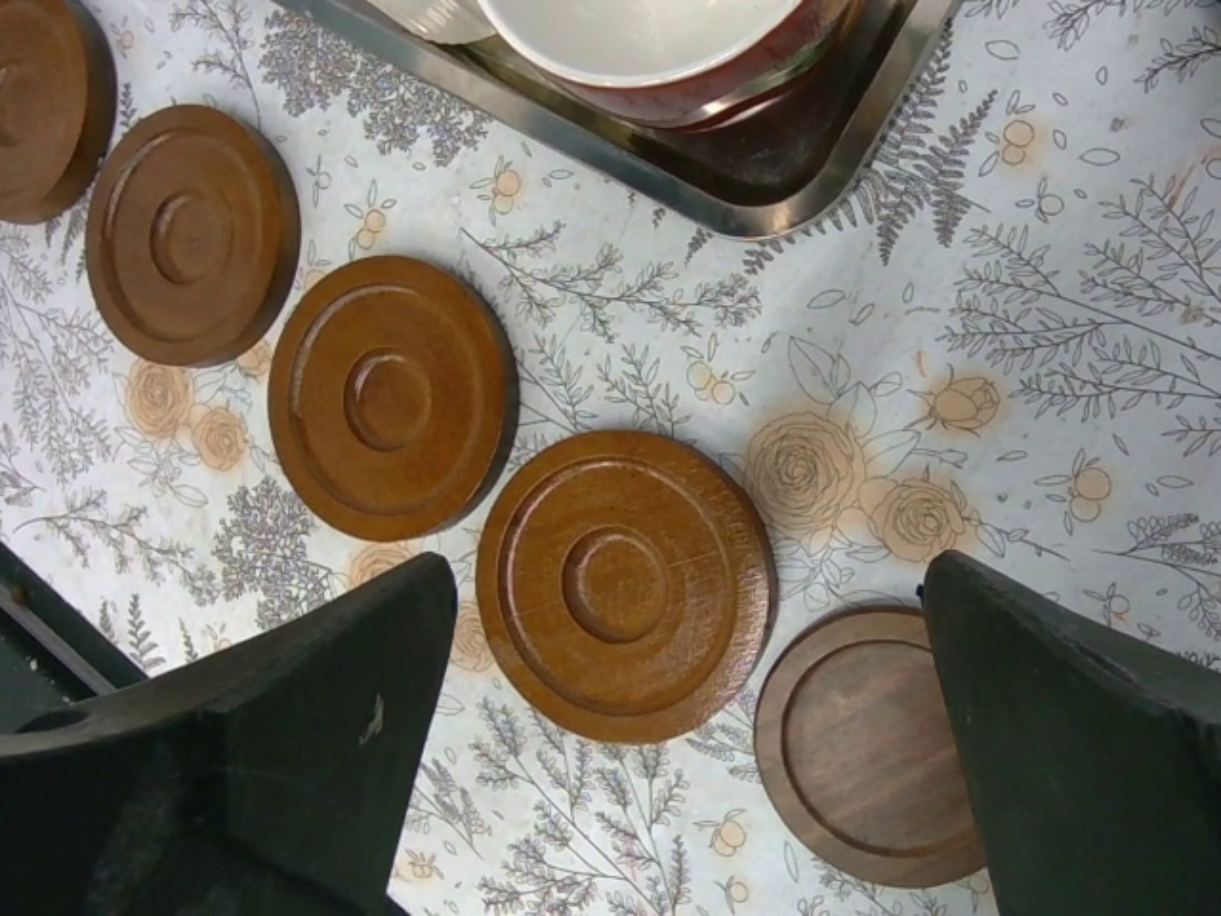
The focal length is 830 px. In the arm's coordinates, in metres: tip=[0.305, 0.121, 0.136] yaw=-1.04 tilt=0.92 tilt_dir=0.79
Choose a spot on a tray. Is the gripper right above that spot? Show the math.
Tray: at (743, 176)
Going straight down, the gripper lands at: (819, 524)
Offset right in the picture: about -0.024 m
Offset up in the picture: about 0.117 m
Picture right, in the arm's axes = (cos(yaw), sin(yaw)) = (cos(-1.04), sin(-1.04)) = (0.506, -0.862)
Picture up, in the arm's axes = (-sin(yaw), cos(yaw)) = (0.862, 0.506)
Move = offset right * picture right + offset up * picture up = -0.024 * (0.506, -0.862) + 0.117 * (0.862, 0.506) = (0.089, 0.080) m
Goal = tip + move = (0.305, 0.121) + (0.089, 0.080) = (0.394, 0.201) m
Length of the move = sqrt(0.089^2 + 0.080^2) = 0.120 m
Lined up (within 0.02 m)? 0.120 >= 0.02, so no
